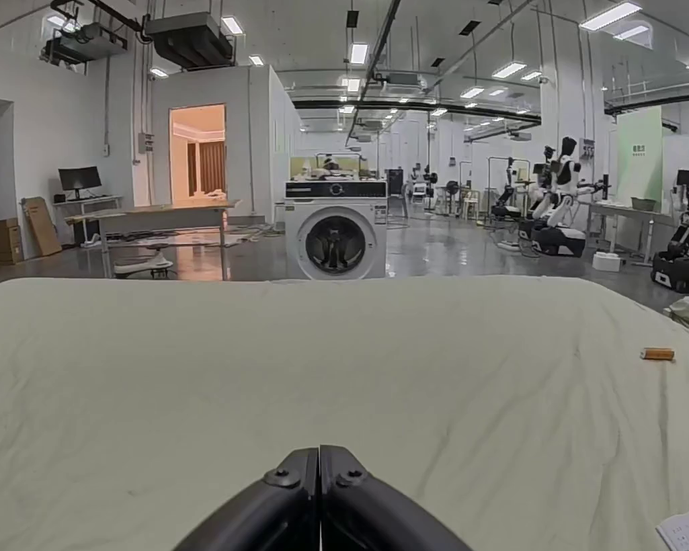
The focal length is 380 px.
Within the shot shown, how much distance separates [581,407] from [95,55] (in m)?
7.562

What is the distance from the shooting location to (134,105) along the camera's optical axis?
222.46 inches

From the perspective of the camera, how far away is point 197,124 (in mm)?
6661

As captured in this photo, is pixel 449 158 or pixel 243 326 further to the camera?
pixel 449 158

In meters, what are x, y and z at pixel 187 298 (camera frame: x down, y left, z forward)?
(0.055, 0.383, 0.876)

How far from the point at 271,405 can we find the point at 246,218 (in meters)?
6.706

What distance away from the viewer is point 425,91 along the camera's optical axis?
7.697m

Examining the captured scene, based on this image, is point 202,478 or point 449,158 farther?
point 449,158

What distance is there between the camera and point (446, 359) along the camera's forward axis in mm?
578

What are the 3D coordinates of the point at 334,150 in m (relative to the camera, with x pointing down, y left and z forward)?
(-2.643, 0.199, 7.820)

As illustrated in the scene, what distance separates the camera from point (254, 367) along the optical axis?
55.4 centimetres

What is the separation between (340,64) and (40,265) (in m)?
7.205

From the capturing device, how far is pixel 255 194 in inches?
265.54

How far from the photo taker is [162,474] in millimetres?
325

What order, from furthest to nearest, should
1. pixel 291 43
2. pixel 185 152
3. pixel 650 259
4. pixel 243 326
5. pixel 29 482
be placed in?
1. pixel 291 43
2. pixel 185 152
3. pixel 650 259
4. pixel 243 326
5. pixel 29 482

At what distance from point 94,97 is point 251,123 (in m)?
3.001

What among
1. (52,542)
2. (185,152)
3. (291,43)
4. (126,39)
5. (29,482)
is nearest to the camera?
(52,542)

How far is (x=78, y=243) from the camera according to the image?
5058 millimetres

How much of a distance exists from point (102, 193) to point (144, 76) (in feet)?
7.618

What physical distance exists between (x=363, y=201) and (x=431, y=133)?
248.14 inches

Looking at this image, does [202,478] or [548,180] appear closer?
[202,478]

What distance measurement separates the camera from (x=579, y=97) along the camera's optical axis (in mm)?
5707

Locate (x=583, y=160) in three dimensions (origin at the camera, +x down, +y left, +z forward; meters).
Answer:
(-2.107, -4.371, 5.942)
